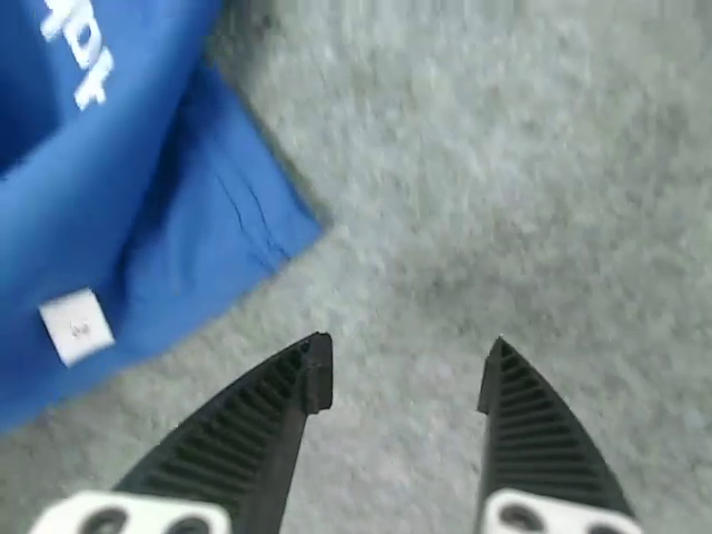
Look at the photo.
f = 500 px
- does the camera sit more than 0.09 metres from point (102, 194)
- yep
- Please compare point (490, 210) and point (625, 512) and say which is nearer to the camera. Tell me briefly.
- Point (625, 512), it seems.
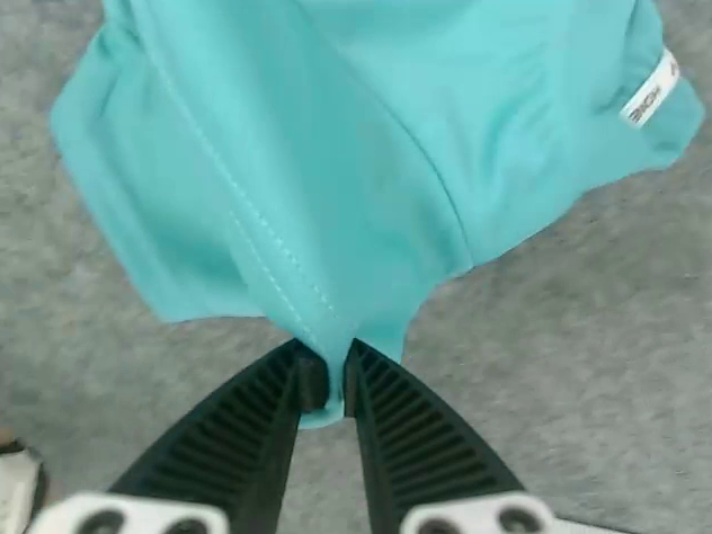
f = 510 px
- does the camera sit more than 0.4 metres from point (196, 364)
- nope
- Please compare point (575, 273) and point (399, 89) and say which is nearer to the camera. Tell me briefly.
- Point (399, 89), it seems.
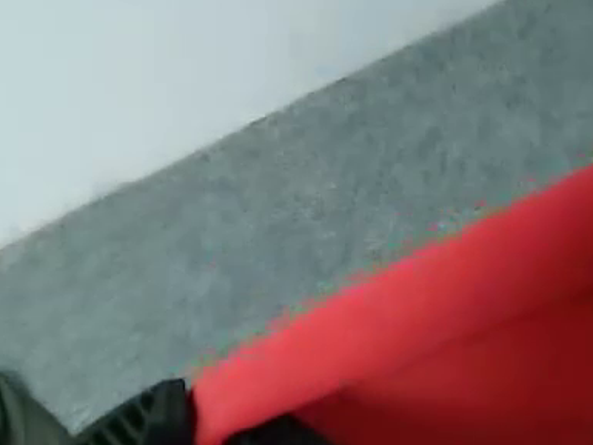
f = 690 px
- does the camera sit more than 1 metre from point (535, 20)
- nope
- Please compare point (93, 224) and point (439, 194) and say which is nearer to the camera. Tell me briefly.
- Point (439, 194), it seems.
